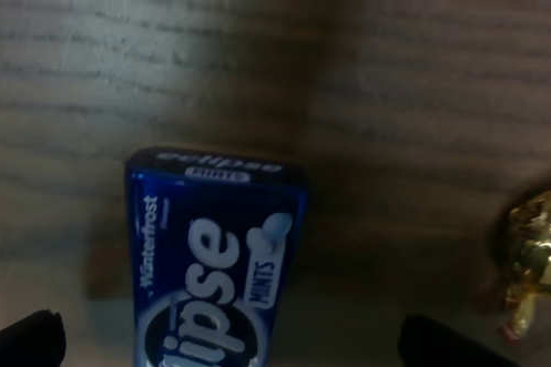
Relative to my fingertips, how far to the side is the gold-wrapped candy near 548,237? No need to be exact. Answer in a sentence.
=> The TCP must translate sideways to align with the gold-wrapped candy near 548,237, by 8cm to the right.
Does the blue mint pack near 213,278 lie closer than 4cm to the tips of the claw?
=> Yep
